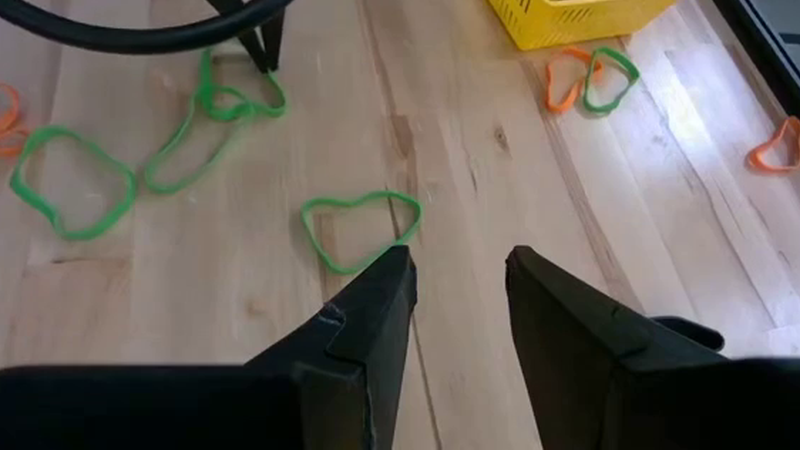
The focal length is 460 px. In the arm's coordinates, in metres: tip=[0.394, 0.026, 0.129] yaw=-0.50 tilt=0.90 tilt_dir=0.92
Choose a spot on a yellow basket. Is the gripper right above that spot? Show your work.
Yellow basket: pixel (574, 12)
Where the gripper would land: (391, 365)
Offset right in the picture ≈ 0.112 m
Offset up in the picture ≈ 0.226 m
Picture right, in the arm's axes = (cos(yaw), sin(yaw)) = (cos(-0.50), sin(-0.50)) = (0.878, -0.479)
Picture up, in the arm's axes = (-sin(yaw), cos(yaw)) = (0.479, 0.878)
Move = offset right · picture right + offset up · picture up = 0.112 · (0.878, -0.479) + 0.226 · (0.479, 0.878) = (0.207, 0.145) m
Target = tip + move = (0.394, 0.026) + (0.207, 0.145) = (0.601, 0.171) m
Length of the move = √(0.207² + 0.145²) = 0.253 m
Lined up (within 0.02 m)? 0.253 ≥ 0.02, so no
